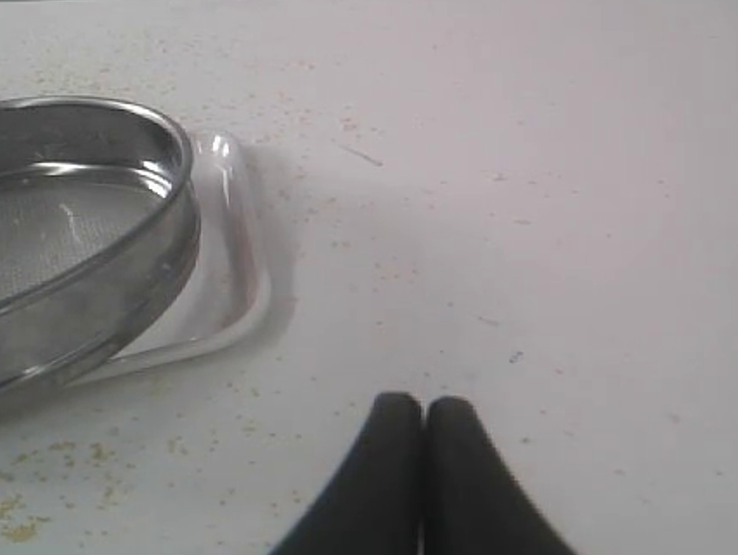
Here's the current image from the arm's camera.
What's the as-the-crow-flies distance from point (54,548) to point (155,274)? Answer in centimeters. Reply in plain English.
The distance separating point (54,548) and point (155,274) is roughly 11.2 centimeters.
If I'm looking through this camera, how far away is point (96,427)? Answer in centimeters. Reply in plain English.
Point (96,427) appears at a camera distance of 35.2 centimeters.
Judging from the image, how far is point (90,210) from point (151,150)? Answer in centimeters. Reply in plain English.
Measured in 3D, the distance from point (90,210) to point (151,150) is 5.2 centimeters.
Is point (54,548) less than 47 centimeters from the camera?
yes
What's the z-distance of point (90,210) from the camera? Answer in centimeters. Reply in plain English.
The estimated depth of point (90,210) from the camera is 45.8 centimeters.
